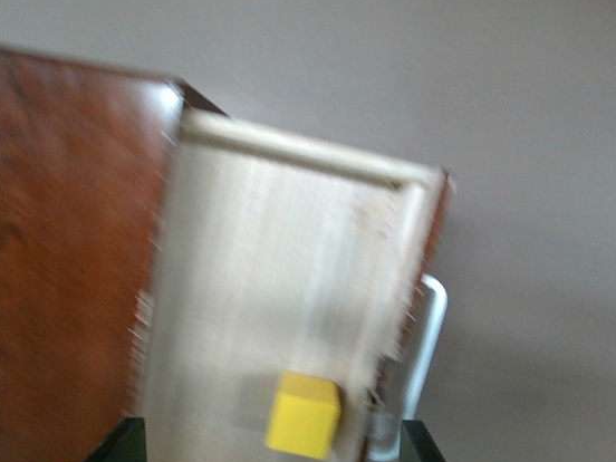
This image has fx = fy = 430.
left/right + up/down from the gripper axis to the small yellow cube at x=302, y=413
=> 0.013 m right; 0.072 m down
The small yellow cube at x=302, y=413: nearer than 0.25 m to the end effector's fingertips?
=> yes
